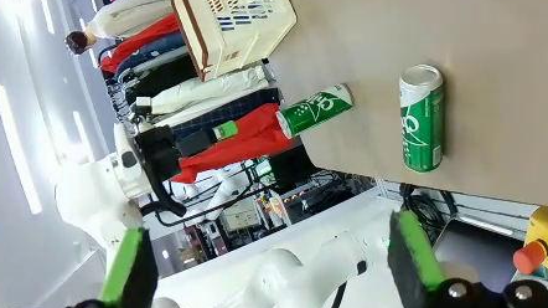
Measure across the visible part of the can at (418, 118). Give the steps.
Real size ≈ 5.0 cm
Endpoints: (402, 118), (443, 118)
Size in pixels = 443 - 402 = 41 px
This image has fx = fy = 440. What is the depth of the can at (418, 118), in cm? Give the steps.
Depth = focal length × real size / size in pixels = 440 × 5.0 / 41 = 53.7 cm
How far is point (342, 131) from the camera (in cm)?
91.3
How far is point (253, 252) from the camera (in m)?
2.181
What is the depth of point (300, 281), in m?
0.992
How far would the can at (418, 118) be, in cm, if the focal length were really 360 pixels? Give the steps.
Depth = focal length × real size / size in pixels = 360 × 5.0 / 41 = 43.9 cm
